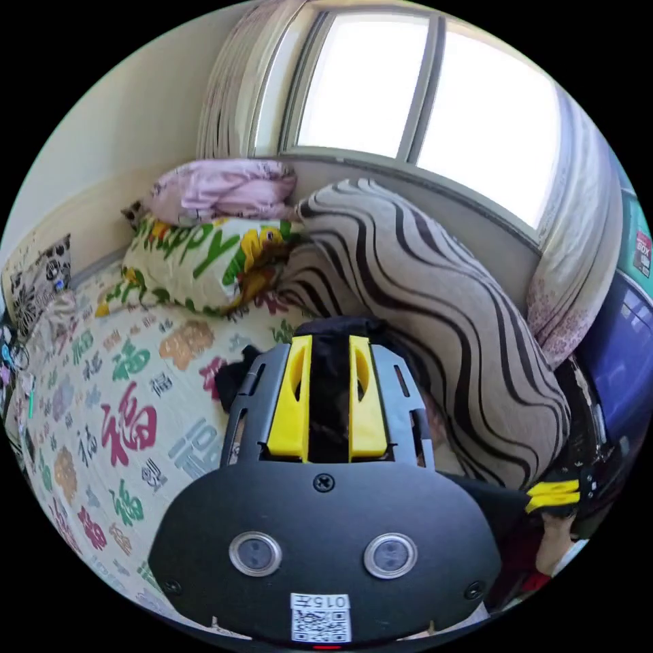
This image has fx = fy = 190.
> closer to camera: pixel [213, 394] or pixel [281, 313]?
pixel [213, 394]
> Say which is more distant from the camera: pixel [187, 192] or pixel [244, 174].
pixel [244, 174]
> What's the distance from my viewpoint to pixel [203, 209] (millimeters)? No need to be exact. Number only.
560
